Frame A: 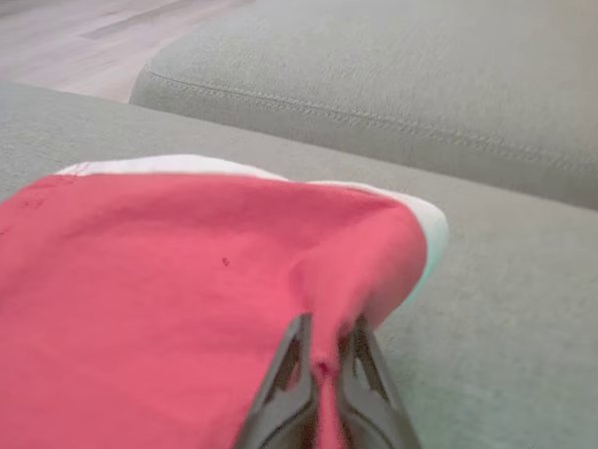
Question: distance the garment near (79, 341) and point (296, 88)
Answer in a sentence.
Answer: Taking depth into account, the garment near (79, 341) and point (296, 88) are 16.4 inches apart.

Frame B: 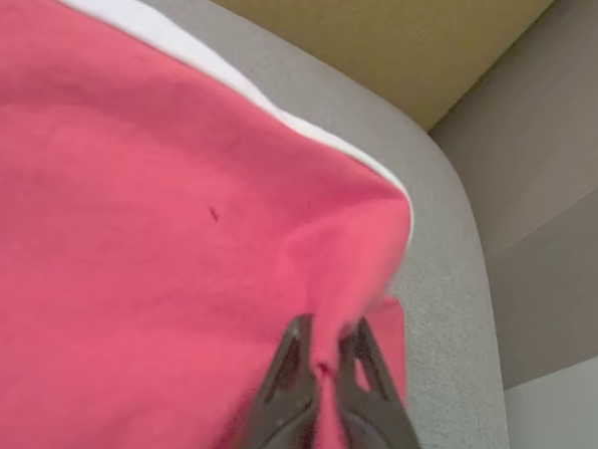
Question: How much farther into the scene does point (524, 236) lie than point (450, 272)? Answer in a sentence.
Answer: The depth of point (524, 236) minus the depth of point (450, 272) comes out to 2.3 inches.

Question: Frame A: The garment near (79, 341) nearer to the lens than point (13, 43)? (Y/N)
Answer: Y

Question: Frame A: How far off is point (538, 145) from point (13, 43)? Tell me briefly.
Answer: Straight-line distance, point (13, 43) to point (538, 145): 70.6 inches.

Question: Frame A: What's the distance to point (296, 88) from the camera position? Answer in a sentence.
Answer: From where the picture was taken, point (296, 88) is about 19.9 inches away.

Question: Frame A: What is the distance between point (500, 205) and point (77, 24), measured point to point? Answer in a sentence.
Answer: A string stretched from point (500, 205) to point (77, 24) would measure 78.9 inches.

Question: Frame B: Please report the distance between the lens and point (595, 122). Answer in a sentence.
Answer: Along the camera's viewing axis, point (595, 122) is 13.3 inches out.

